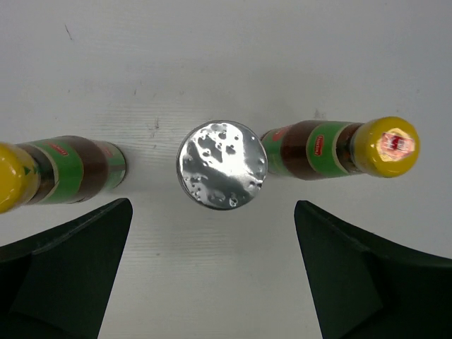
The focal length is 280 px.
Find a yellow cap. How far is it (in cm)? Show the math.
Pixel: (386, 145)
Edge pixels: (386, 117), (386, 176)
Apparent size = 176 - 117 = 59 px
True size: about 3.3 cm
Depth = focal length * true size / apparent size = 280 * 3.3 / 59 = 15.7 cm
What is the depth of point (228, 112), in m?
0.323
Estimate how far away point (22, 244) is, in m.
0.085
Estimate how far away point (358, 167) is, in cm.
16.4
